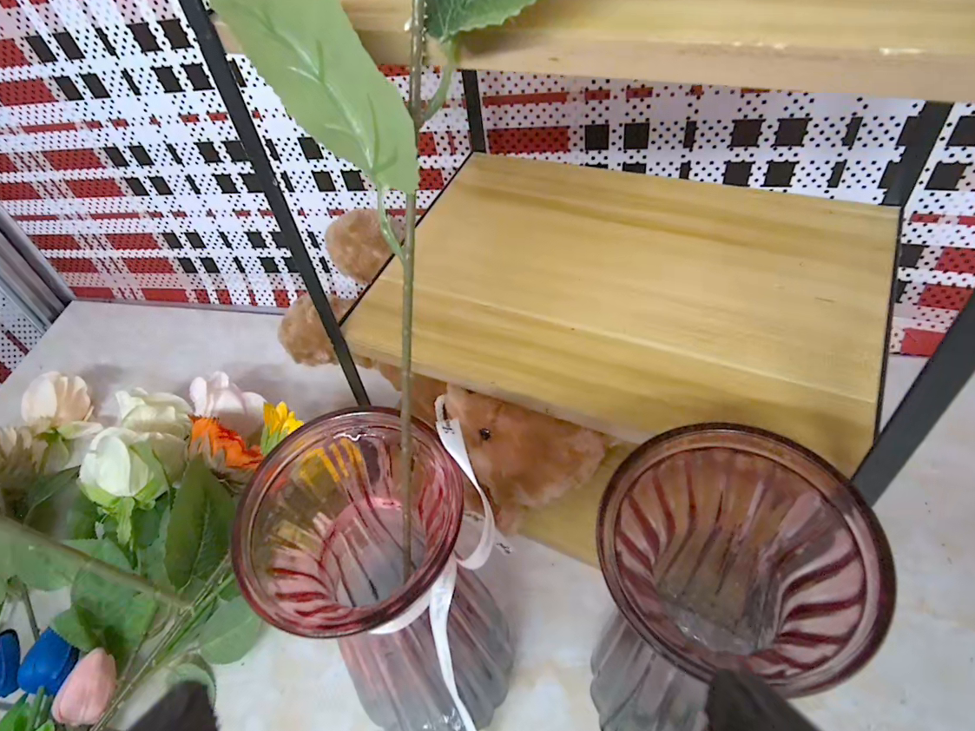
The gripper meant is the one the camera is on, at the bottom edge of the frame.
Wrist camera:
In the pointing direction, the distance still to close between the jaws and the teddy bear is 10.7 inches.
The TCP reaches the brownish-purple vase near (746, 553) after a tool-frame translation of 4.7 inches right, 3.2 inches down and 5.2 inches forward.
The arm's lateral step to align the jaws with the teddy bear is 1.5 inches right.
